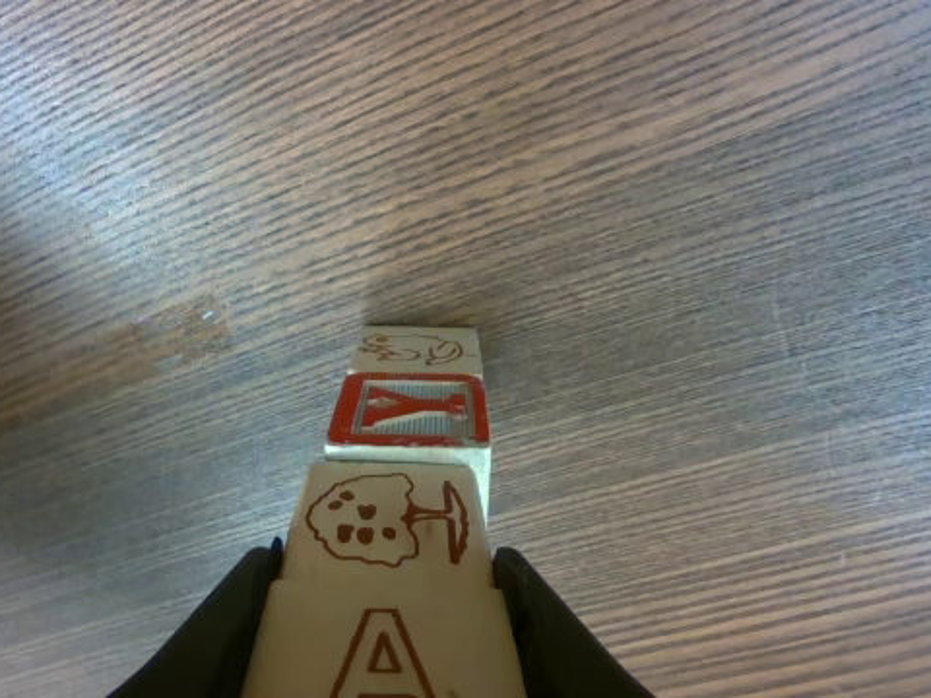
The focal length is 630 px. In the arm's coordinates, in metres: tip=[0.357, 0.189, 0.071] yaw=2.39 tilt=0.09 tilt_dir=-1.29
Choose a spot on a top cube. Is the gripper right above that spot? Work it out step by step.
Top cube: pixel (398, 349)
Spot straight below the gripper: (410, 364)
Gap right in the picture ≈ -0.002 m
Gap up in the picture ≈ 0.011 m
Picture right, in the arm's axes = (cos(yaw), sin(yaw)) = (cos(2.39), sin(2.39)) = (-0.731, 0.683)
Picture up, in the arm's axes = (-sin(yaw), cos(yaw)) = (-0.683, -0.731)
Move = gap right × picture right + gap up × picture up = -0.002 × (-0.731, 0.683) + 0.011 × (-0.683, -0.731) = (-0.006, -0.009) m
New position = tip + move = (0.357, 0.189) + (-0.006, -0.009) = (0.351, 0.180) m
Length of the move = √((-0.006)² + (-0.009)²) = 0.011 m
Lined up (within 0.02 m)? 0.011 < 0.02, so yes
